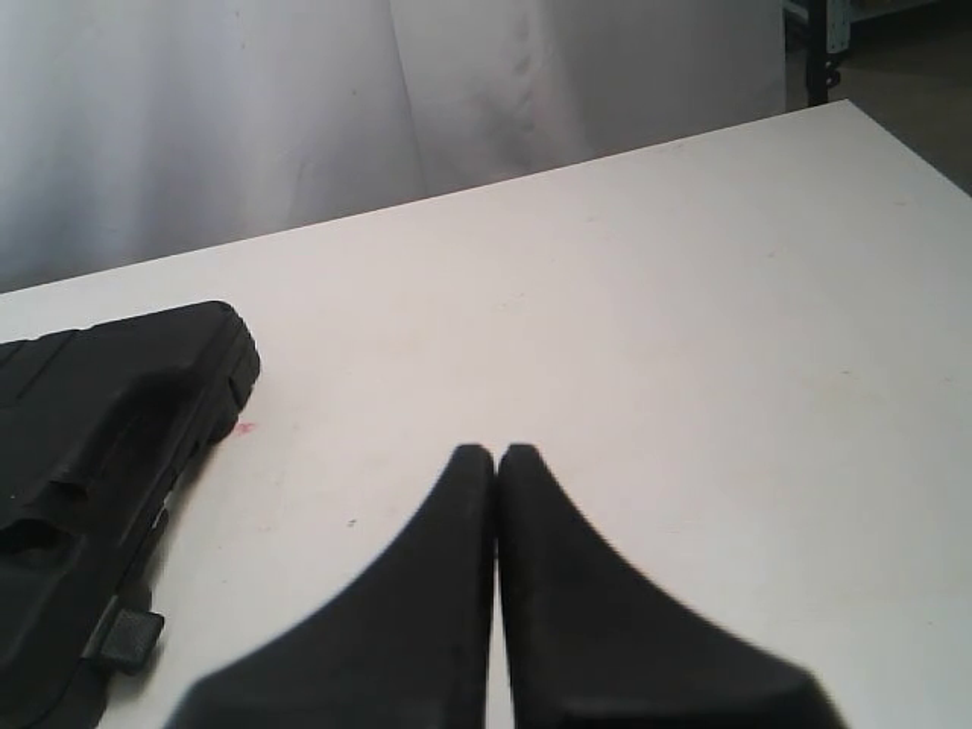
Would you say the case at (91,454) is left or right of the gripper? Left.
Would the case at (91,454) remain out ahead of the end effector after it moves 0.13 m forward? Yes.
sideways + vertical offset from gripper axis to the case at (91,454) 0.206 m to the left; 0.127 m down.
